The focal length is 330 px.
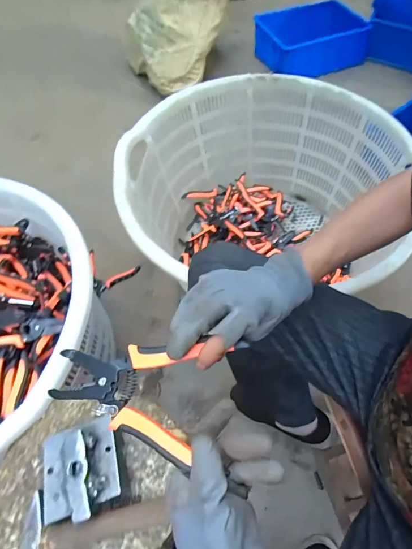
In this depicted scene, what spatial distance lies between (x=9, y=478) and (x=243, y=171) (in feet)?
2.938

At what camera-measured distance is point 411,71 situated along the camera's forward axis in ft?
4.242

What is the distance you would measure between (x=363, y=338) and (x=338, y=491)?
1.287ft

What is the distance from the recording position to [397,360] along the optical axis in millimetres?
395

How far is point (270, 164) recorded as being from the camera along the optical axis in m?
1.018

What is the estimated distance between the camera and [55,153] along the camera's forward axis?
54.34 inches

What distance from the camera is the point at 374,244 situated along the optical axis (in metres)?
0.349

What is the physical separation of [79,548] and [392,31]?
1708mm

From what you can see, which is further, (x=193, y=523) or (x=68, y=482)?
(x=68, y=482)

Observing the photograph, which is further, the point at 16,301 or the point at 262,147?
the point at 262,147

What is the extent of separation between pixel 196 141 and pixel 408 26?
991 millimetres

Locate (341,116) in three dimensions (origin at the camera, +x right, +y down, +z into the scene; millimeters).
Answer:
(355, -397, 826)

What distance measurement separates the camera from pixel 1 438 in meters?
0.481

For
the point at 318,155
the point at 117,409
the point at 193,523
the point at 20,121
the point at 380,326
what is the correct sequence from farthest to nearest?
the point at 20,121, the point at 318,155, the point at 380,326, the point at 117,409, the point at 193,523

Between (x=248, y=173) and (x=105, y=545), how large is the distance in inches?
36.81

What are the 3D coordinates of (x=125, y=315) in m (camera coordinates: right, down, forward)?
(-0.196, 0.113, 0.911)

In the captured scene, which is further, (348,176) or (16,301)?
(348,176)

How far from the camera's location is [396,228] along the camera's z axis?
13.64 inches

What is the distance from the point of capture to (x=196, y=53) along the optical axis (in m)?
1.266

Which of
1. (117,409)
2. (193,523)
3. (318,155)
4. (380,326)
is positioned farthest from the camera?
(318,155)

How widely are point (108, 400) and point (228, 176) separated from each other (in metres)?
0.848

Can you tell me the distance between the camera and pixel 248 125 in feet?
3.068

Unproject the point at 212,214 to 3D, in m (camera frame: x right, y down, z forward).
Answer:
(0.034, -0.163, 0.942)
